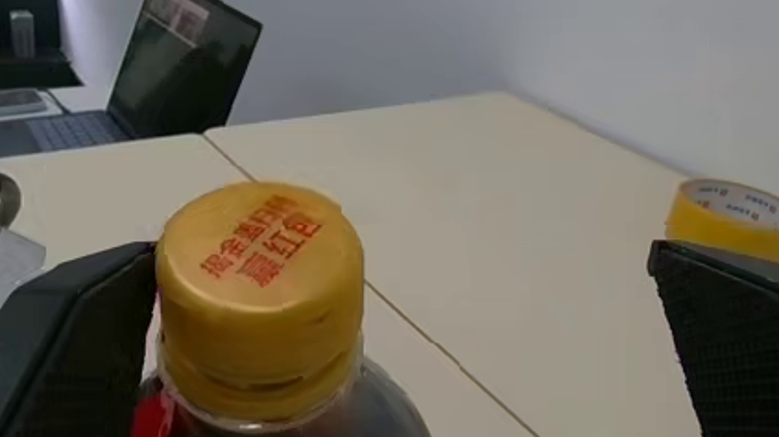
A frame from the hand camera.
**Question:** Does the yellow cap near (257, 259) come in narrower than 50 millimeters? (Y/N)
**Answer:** Y

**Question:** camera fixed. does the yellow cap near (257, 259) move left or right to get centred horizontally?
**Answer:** right

